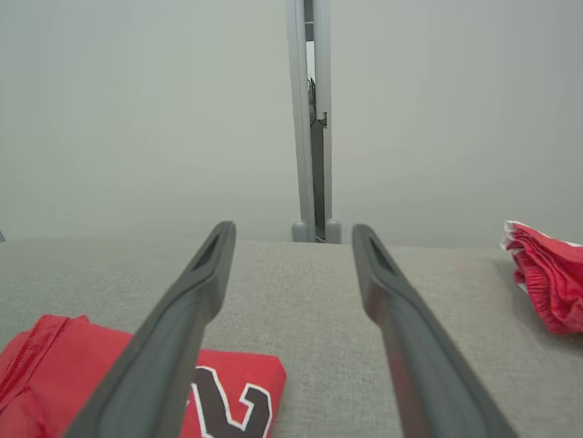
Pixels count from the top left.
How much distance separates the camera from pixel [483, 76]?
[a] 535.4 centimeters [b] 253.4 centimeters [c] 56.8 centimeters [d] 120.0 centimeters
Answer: c
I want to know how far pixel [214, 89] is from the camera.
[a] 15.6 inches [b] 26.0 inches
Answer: b
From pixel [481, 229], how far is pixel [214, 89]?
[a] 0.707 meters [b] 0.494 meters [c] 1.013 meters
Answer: a
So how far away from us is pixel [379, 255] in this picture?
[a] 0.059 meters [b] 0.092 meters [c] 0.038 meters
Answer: b
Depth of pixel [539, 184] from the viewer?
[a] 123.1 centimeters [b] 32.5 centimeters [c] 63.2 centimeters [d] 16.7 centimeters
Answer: c
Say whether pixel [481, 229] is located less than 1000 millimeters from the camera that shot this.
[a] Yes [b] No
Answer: a
